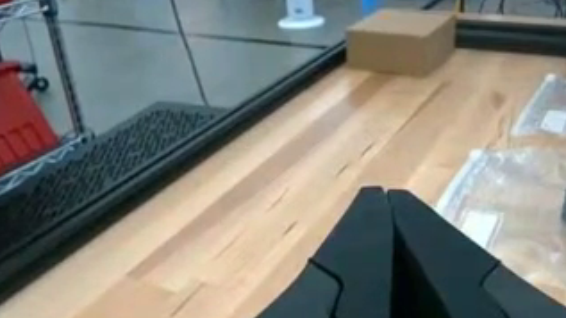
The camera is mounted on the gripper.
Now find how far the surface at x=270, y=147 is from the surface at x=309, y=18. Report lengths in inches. 133.8in
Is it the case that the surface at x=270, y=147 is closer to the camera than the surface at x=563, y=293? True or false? false
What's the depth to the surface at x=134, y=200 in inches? 18.6in
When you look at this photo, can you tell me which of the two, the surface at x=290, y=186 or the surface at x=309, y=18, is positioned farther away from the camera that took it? the surface at x=309, y=18
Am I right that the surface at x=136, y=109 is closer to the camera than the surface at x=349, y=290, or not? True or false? false
